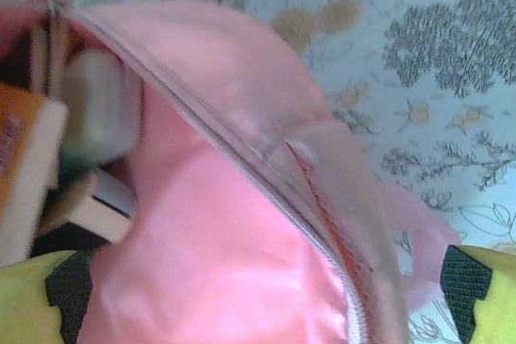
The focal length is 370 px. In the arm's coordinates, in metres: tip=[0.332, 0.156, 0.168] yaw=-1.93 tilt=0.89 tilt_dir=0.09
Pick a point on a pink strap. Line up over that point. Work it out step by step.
Pink strap: pixel (428, 238)
Going straight down, the gripper lands at: (385, 258)
Offset right in the picture: about 0.026 m
Offset up in the picture: about 0.010 m
Picture right, in the arm's axes = (cos(yaw), sin(yaw)) = (cos(-1.93), sin(-1.93)) = (-0.352, -0.936)
Picture up, in the arm's axes = (-sin(yaw), cos(yaw)) = (0.936, -0.352)
Move = offset right * picture right + offset up * picture up = 0.026 * (-0.352, -0.936) + 0.010 * (0.936, -0.352) = (0.000, -0.028) m
New position = tip + move = (0.332, 0.156) + (0.000, -0.028) = (0.332, 0.128) m
Length of the move = sqrt(0.000^2 + (-0.028)^2) = 0.028 m
Lined up already (within 0.02 m)? 0.028 >= 0.02, so no
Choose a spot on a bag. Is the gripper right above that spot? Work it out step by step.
Bag: pixel (273, 187)
Going straight down, the gripper lands at: (385, 258)
Offset right in the picture: about -0.009 m
Offset up in the picture: about 0.024 m
Picture right, in the arm's axes = (cos(yaw), sin(yaw)) = (cos(-1.93), sin(-1.93)) = (-0.352, -0.936)
Picture up, in the arm's axes = (-sin(yaw), cos(yaw)) = (0.936, -0.352)
Move = offset right * picture right + offset up * picture up = -0.009 * (-0.352, -0.936) + 0.024 * (0.936, -0.352) = (0.026, 0.000) m
New position = tip + move = (0.332, 0.156) + (0.026, 0.000) = (0.358, 0.156) m
Length of the move = sqrt(0.026^2 + 0.000^2) = 0.026 m
Lined up (within 0.02 m)? 0.026 >= 0.02, so no
